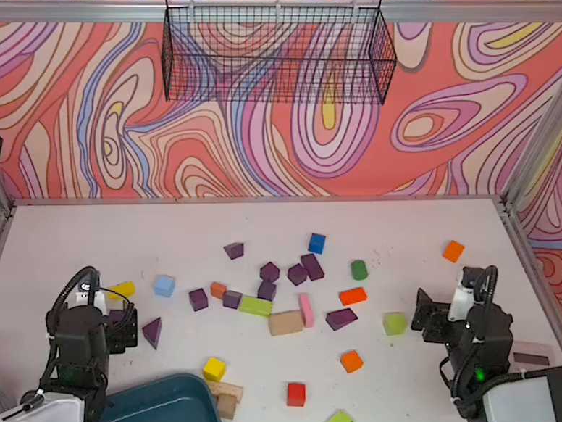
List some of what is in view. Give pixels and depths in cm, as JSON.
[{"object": "purple cube brick", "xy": [313, 268], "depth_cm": 109.6}, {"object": "lime green long brick", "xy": [262, 307], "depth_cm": 104.4}, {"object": "natural wood block", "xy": [281, 323], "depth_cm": 101.6}, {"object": "purple flat brick", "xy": [337, 319], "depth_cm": 101.8}]
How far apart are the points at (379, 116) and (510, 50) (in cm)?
26.0
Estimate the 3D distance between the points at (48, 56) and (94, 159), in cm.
24.4
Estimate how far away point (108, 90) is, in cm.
105.2
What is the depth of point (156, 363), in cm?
97.1
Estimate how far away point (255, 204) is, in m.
1.25
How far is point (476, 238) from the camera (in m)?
1.15
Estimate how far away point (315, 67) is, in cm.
102.3
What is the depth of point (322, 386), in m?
0.94
